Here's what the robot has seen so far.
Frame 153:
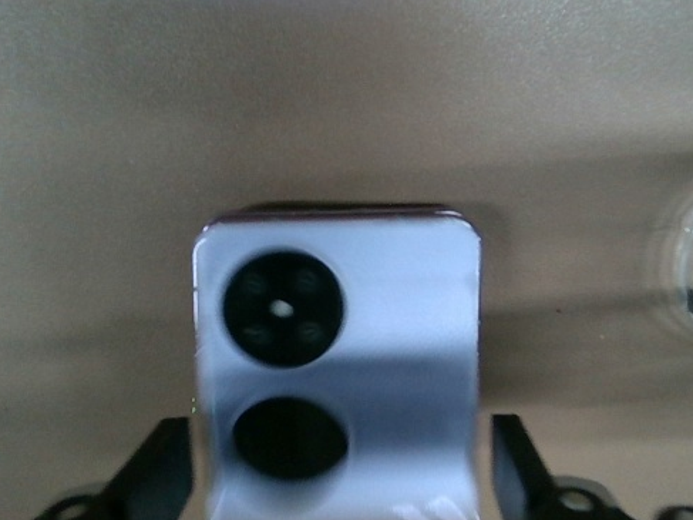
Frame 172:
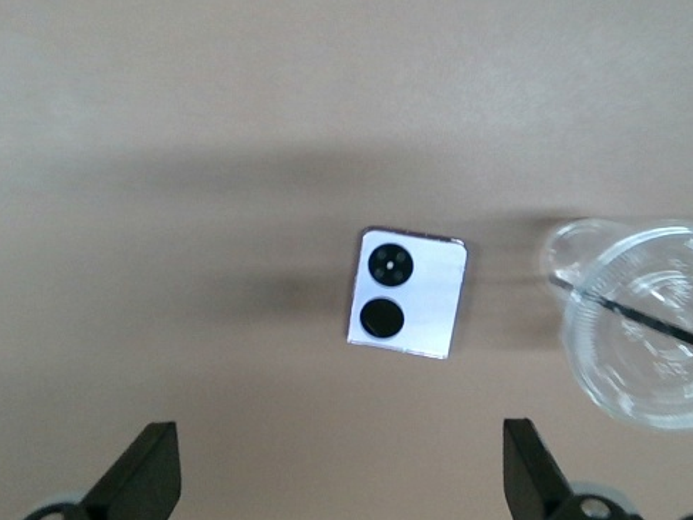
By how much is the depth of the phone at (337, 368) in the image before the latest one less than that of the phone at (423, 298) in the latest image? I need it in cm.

24.2 centimetres

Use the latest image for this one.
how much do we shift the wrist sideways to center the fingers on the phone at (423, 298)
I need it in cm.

4.5 centimetres to the right

